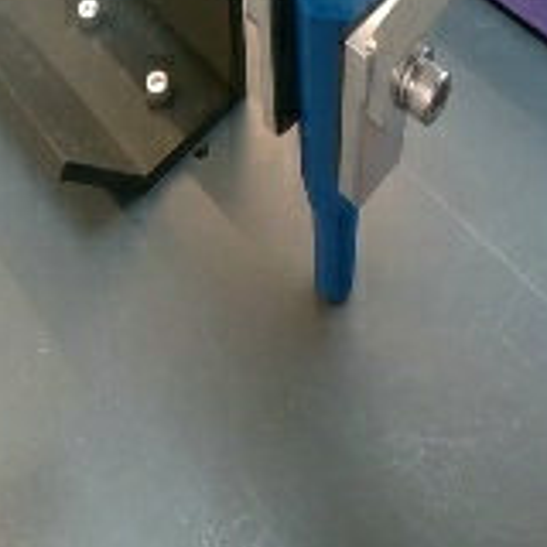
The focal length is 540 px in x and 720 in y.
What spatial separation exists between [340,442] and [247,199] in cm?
8.3

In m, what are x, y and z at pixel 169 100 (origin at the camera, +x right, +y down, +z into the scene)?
(-0.045, -0.057, 0.233)

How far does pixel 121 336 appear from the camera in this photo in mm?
200

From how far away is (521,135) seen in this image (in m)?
0.231

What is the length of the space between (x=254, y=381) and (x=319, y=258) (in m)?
0.040

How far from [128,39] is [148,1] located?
0.019 metres

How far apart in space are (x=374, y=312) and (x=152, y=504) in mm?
93

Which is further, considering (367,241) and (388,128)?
(367,241)

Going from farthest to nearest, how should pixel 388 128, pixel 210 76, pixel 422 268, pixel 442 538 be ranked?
pixel 210 76
pixel 422 268
pixel 442 538
pixel 388 128

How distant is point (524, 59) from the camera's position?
248mm

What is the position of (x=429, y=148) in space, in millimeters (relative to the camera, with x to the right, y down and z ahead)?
(68, -41, 229)

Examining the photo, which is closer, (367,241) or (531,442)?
(531,442)

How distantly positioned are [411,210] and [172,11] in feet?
0.414

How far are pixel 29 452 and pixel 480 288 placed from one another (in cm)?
16.9

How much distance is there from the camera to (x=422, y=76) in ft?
0.358

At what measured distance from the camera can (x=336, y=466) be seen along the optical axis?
0.592 ft

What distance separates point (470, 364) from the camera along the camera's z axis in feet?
0.632

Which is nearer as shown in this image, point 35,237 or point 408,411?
point 408,411

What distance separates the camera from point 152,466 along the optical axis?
182 mm

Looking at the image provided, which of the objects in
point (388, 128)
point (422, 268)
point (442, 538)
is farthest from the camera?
point (422, 268)

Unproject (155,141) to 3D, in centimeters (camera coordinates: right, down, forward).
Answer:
(-4.9, -4.2, 22.4)

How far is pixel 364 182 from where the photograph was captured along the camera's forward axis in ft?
0.457

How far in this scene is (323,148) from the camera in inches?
5.79
